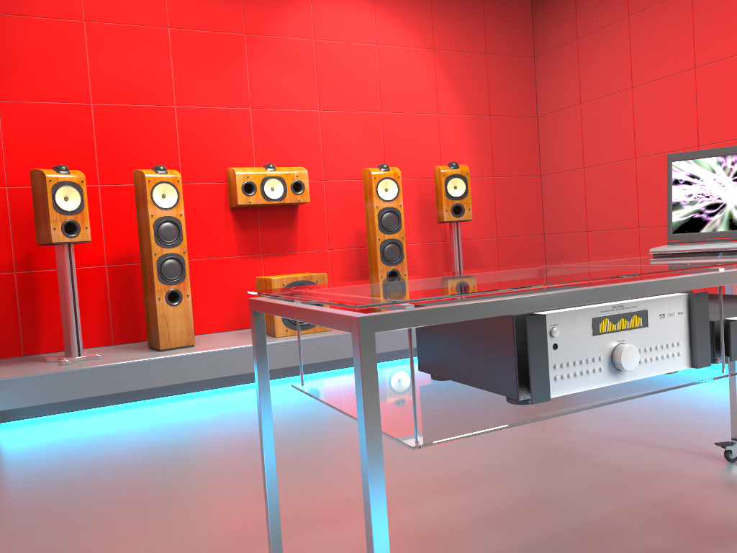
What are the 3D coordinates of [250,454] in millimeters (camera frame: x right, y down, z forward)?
(-453, 682, 2444)

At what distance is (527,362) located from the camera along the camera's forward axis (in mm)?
1060

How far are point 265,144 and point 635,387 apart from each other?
3.64 m

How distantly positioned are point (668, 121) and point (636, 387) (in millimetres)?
3704

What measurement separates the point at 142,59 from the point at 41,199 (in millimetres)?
1220

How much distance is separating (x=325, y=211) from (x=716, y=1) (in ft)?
9.25

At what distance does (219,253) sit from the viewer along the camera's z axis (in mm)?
4281

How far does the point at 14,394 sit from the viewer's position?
3075 mm

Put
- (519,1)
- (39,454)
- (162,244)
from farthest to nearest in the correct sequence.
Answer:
1. (519,1)
2. (162,244)
3. (39,454)

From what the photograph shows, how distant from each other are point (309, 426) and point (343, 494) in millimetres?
802

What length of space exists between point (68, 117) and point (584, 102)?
3677mm

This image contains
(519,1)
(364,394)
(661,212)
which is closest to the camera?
(364,394)

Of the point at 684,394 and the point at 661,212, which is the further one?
the point at 661,212

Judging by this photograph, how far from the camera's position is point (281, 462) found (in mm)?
2328

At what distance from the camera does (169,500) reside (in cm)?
204

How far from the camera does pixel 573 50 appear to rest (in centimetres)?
500

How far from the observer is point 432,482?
203cm

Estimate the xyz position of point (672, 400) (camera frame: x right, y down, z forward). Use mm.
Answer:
(1326, 542, 2784)

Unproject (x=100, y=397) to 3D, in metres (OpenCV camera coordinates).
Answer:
(-1.44, 0.65, 3.43)

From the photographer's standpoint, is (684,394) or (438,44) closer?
(684,394)

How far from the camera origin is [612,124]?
186 inches

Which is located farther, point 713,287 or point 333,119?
point 333,119

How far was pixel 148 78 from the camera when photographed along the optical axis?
407 cm
